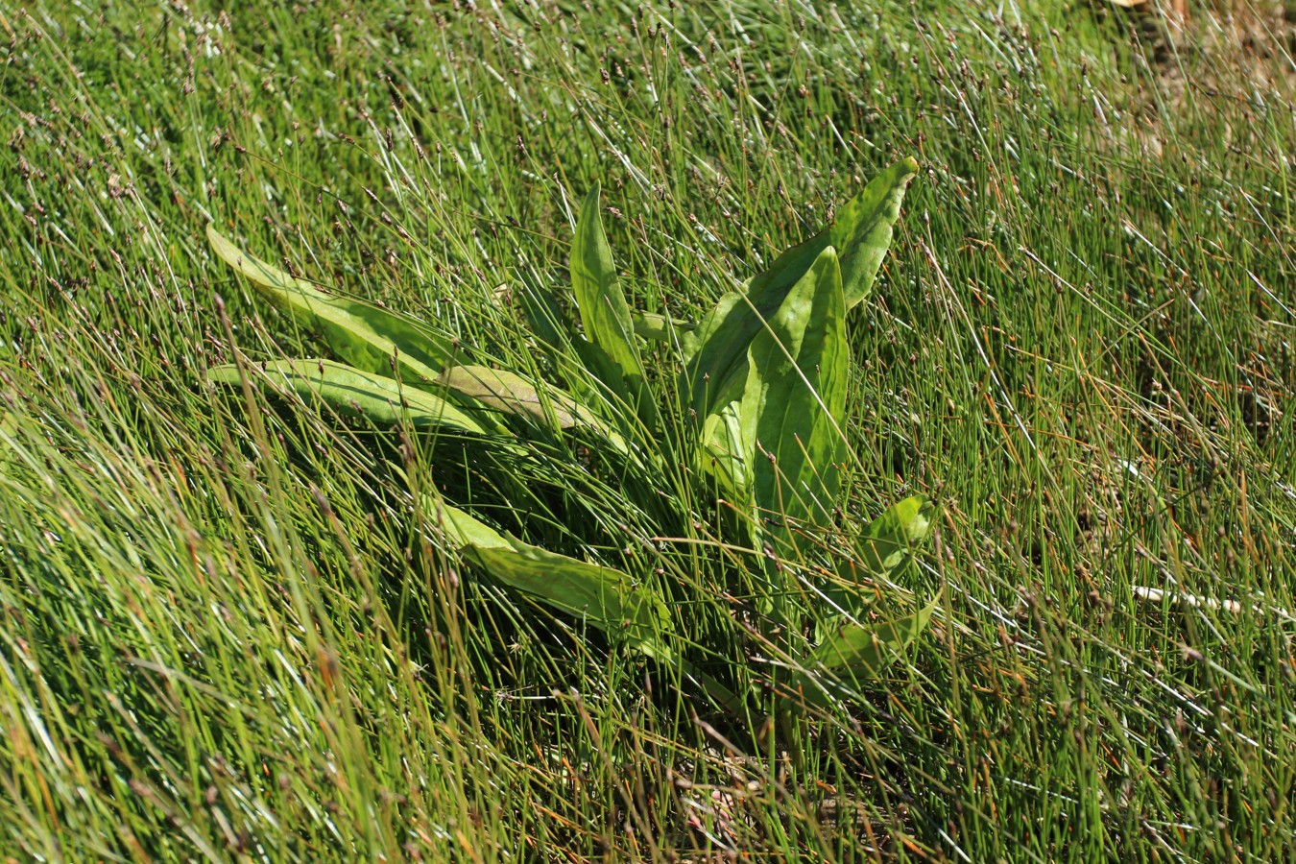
Operator: what depth is the rosette of leaves at
Roughly is fine.
Robot: 793 mm
Operator: Can you tell how far the point at [112, 307] is from the camera? Roughly is fine.
Robot: 970 mm
Operator: Checking: how far is the point at [363, 328] from my camera right now? Roughly is fine.
Robot: 869 mm
Operator: From the camera, how far is the point at [639, 613]? Roughly is fine.
Robot: 776 mm
Operator: how far the point at [639, 613] from the rosette of leaves @ [643, 429]
Roughly is fine.
Robot: 83 mm
Operator: I need to know if the point at [1205, 259] is closer than 2000 mm to the camera. Yes or no?
Robot: Yes
